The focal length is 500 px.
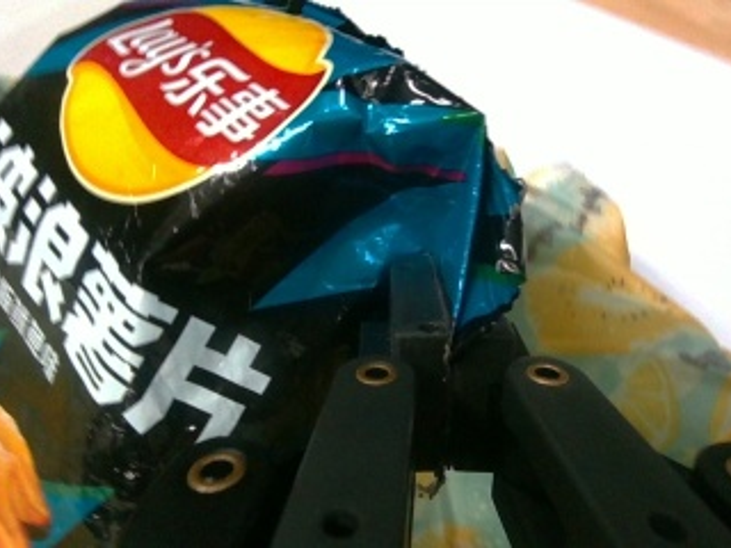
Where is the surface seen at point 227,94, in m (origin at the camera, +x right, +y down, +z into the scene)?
(-0.023, -0.029, 0.082)

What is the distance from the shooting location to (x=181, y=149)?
0.079m

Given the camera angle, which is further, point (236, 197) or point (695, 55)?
point (695, 55)

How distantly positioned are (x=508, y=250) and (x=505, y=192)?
0.011 m

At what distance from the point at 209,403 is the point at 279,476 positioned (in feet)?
0.092

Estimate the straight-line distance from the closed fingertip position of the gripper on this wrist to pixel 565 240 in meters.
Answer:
0.053

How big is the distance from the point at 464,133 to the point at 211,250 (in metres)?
0.046

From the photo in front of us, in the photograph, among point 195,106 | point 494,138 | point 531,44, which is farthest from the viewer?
point 531,44

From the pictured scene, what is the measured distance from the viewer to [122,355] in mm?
80

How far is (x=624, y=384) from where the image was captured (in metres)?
0.119

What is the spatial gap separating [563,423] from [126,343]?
0.214 ft

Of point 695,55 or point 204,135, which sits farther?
point 695,55

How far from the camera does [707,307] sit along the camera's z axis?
0.179m

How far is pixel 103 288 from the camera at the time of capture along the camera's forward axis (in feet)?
0.261

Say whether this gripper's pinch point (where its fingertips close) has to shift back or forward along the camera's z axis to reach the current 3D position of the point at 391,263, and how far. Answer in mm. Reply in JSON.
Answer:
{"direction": "back", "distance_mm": 22}

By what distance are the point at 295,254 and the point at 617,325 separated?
0.084 metres

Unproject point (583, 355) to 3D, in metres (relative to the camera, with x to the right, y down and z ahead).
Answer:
(0.056, 0.021, 0.124)

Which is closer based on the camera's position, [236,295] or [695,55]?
[236,295]

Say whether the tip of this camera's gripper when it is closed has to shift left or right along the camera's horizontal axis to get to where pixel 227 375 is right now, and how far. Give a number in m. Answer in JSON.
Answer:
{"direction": "left", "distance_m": 0.036}

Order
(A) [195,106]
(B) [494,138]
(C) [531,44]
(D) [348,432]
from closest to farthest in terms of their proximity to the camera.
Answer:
(D) [348,432], (A) [195,106], (B) [494,138], (C) [531,44]

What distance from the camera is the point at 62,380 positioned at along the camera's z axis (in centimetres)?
8.5

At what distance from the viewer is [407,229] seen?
90mm

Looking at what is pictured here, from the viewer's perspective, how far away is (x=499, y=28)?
28.5 cm

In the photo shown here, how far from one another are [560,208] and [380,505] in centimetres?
12.0

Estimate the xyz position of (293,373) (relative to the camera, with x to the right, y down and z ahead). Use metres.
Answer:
(-0.012, 0.017, 0.087)

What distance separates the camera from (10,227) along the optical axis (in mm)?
88

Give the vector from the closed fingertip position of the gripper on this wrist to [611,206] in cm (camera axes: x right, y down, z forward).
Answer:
(6.2, -2.7, 3.6)
